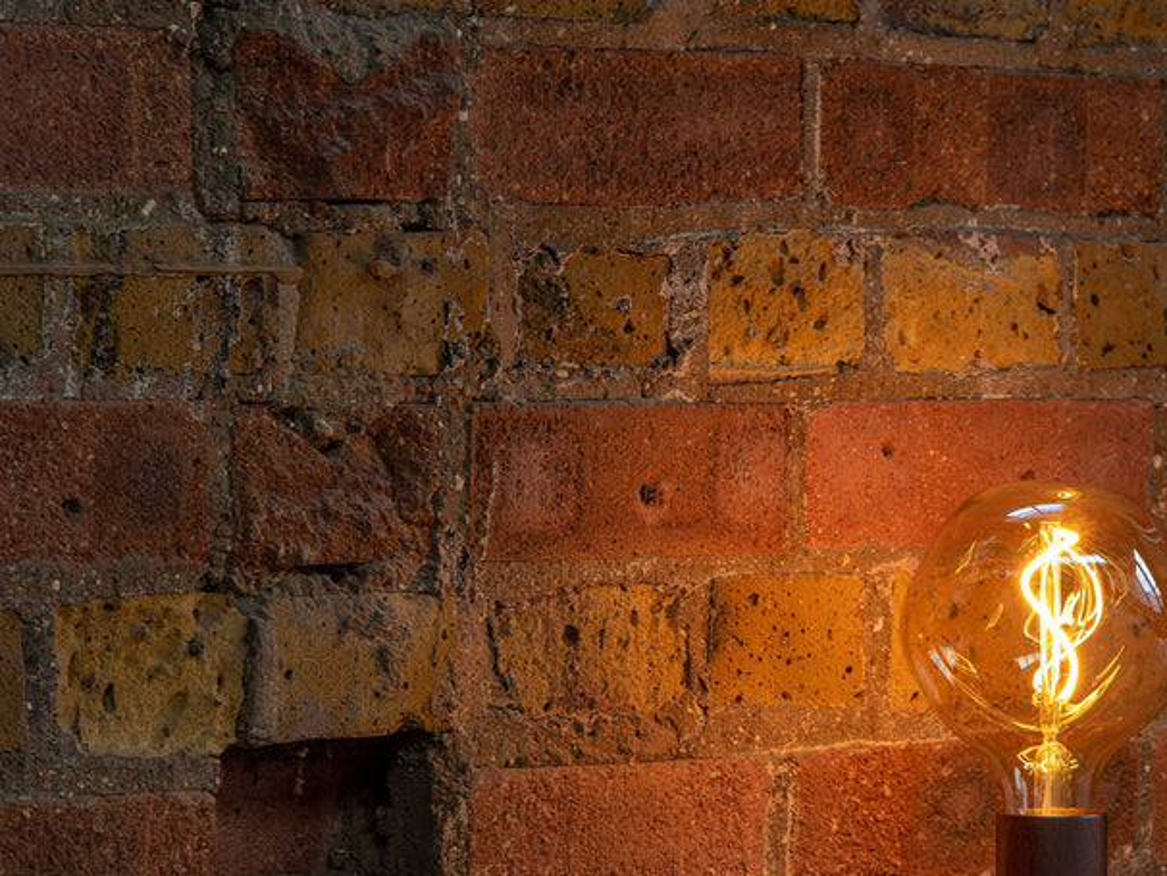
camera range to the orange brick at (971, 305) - 1.6 metres
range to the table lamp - 1.5 metres
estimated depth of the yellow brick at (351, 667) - 1.5 metres
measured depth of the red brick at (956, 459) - 1.6 metres
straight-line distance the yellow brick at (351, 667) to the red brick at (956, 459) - 0.3 metres
